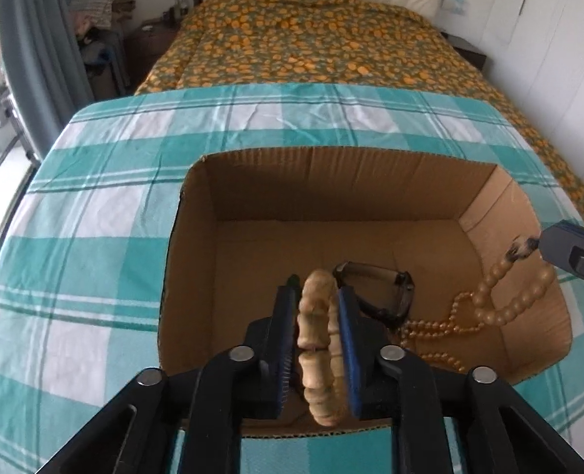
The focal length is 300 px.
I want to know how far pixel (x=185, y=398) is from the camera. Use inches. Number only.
3

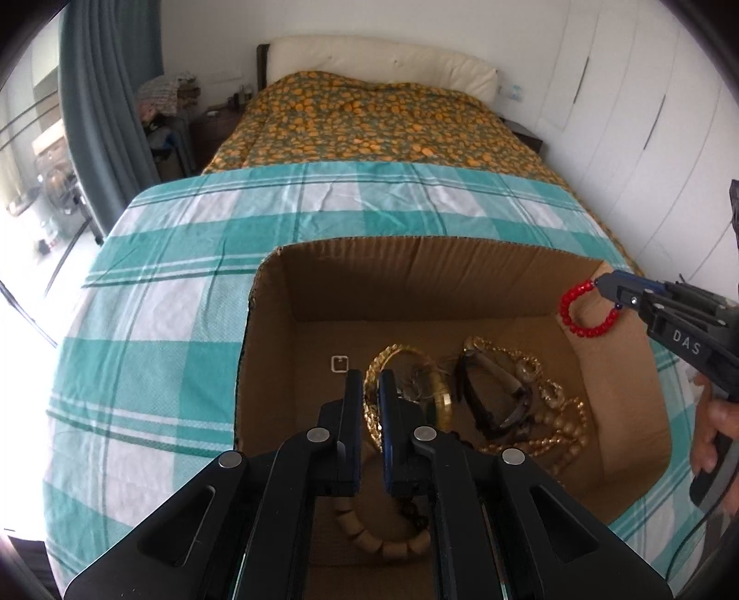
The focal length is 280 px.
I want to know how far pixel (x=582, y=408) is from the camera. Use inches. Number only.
8

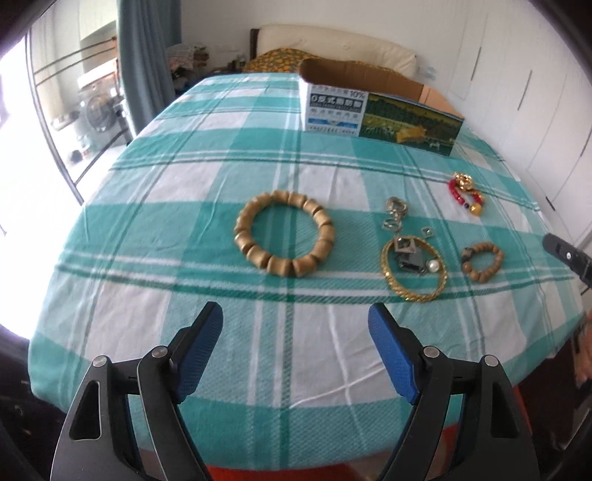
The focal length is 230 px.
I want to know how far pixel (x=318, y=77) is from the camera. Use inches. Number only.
16

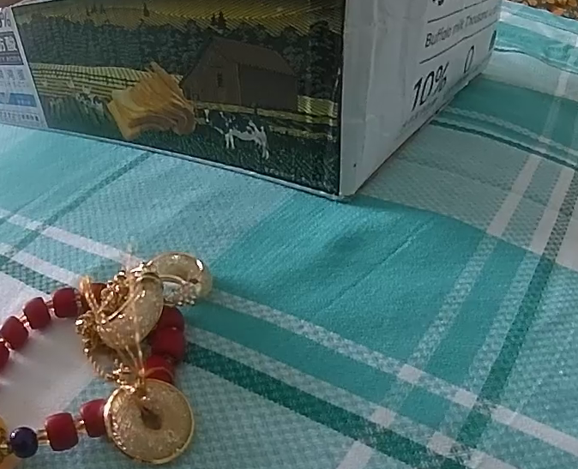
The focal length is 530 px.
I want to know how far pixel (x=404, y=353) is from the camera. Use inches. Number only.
6

